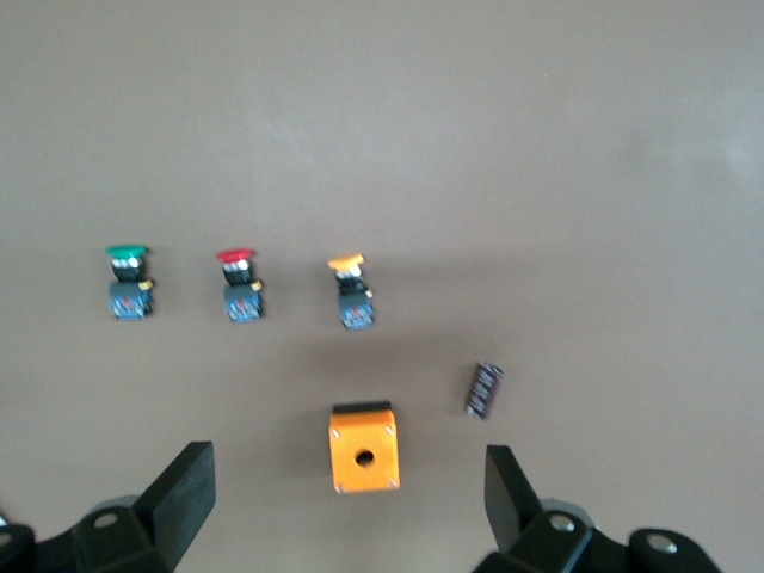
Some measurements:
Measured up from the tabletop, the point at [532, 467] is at 0 inches.
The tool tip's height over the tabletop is 15 inches.
